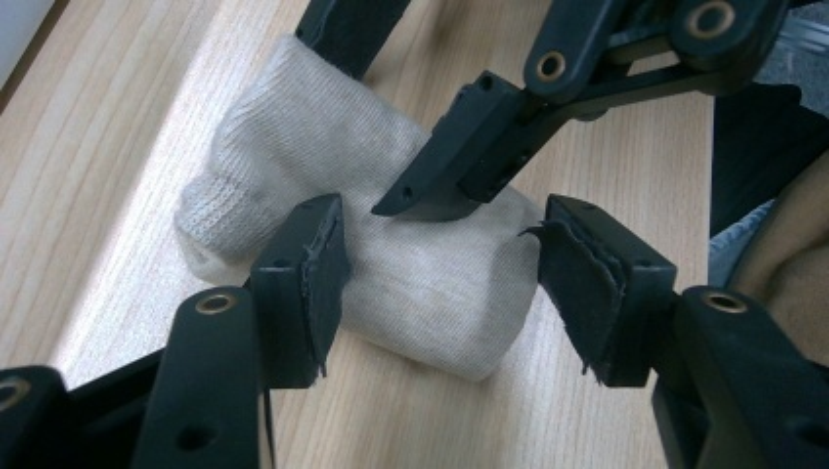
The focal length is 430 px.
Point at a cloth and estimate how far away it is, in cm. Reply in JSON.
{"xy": [311, 141], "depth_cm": 9.2}
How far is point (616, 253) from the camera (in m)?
0.065
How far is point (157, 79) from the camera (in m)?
0.134
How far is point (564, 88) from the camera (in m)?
0.073
